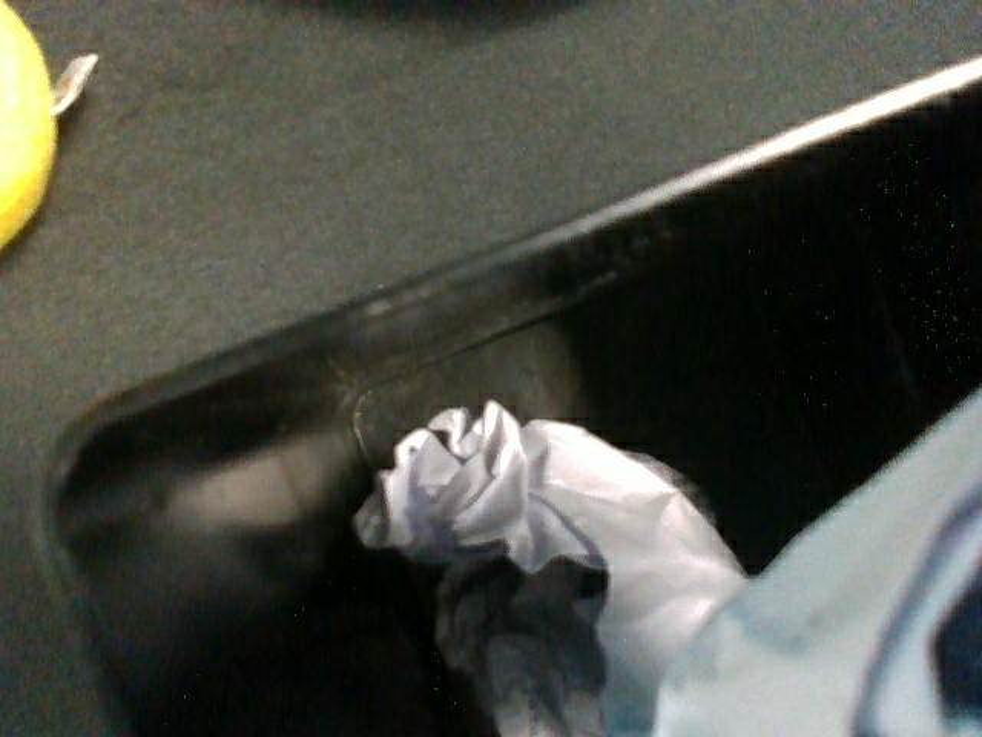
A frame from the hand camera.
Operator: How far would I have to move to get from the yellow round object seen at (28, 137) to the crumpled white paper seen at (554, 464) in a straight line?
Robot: 0.111 m.
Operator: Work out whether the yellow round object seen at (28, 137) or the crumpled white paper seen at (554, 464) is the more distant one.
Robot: The yellow round object.
